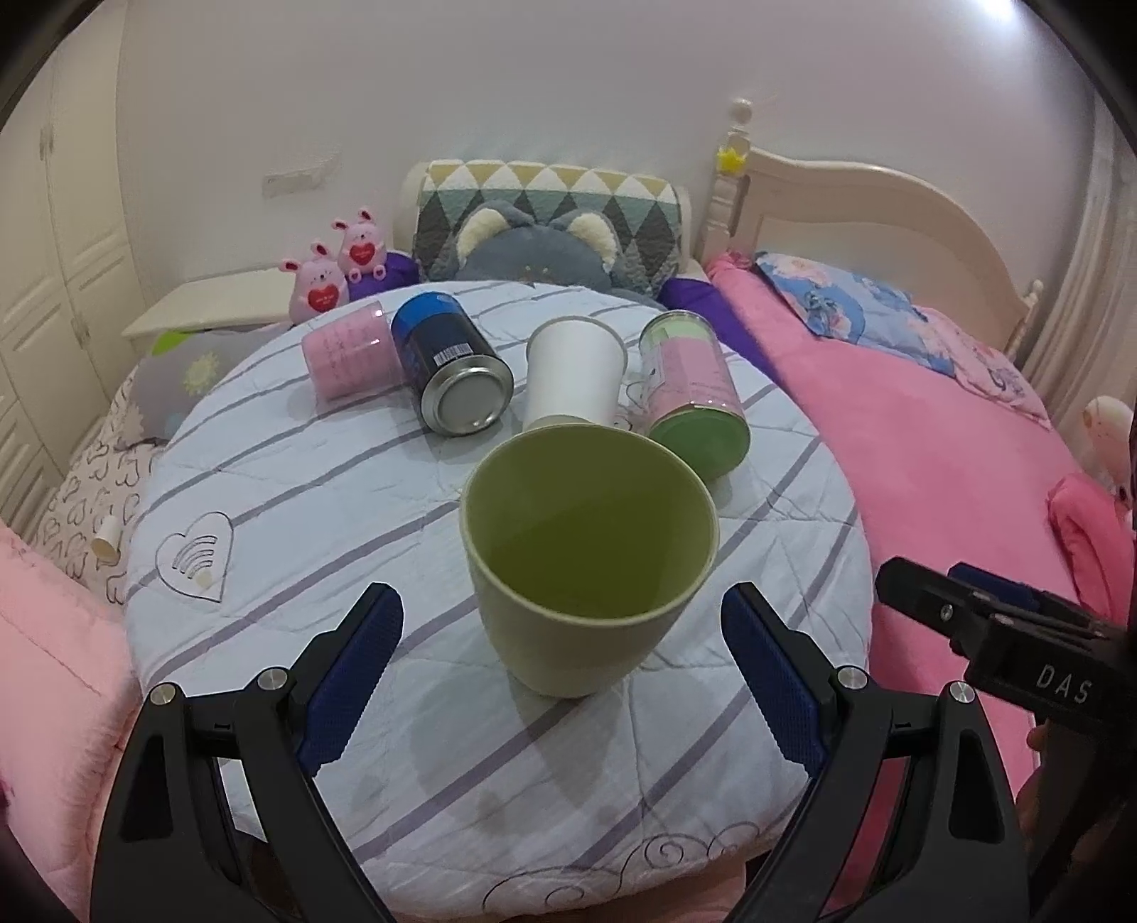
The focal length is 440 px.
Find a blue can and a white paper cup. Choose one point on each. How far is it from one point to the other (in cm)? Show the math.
Blue can: pixel (455, 373), depth ≈ 26.0 cm
White paper cup: pixel (578, 360), depth ≈ 26.7 cm
Gap in the image plane ≈ 7.5 cm
Depth gap = 26.7 − 26.0 = 0.7 cm
Straight-line distance = √(gap in the image plane² + depth gap²) = √(7.5² + 0.7²) = 7.5 cm
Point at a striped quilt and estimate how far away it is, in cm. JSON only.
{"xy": [475, 796], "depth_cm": 13.9}
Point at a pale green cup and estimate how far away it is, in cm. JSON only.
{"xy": [590, 537], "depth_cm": 18.1}
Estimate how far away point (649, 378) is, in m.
0.29
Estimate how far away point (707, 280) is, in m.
1.03
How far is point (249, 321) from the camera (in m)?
0.92
